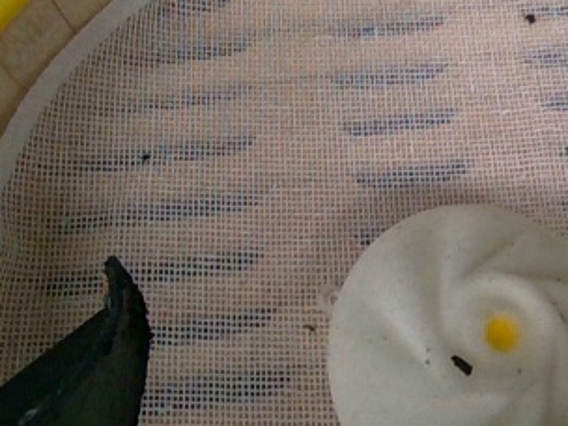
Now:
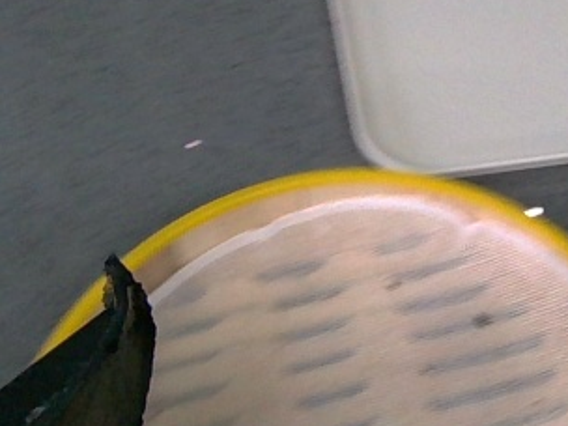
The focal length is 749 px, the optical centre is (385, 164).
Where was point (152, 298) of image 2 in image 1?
out of view
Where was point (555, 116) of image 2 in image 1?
out of view
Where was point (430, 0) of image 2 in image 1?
out of view
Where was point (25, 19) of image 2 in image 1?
out of view
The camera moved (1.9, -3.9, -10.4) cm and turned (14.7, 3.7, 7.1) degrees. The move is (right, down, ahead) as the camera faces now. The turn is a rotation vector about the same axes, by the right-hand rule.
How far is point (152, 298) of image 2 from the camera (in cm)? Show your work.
Same point in image 1: out of view, so can't triangulate
Depth ≈ 27.3 cm
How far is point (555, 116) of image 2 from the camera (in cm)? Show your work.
Same point in image 1: out of view, so can't triangulate
Depth ≈ 39.5 cm
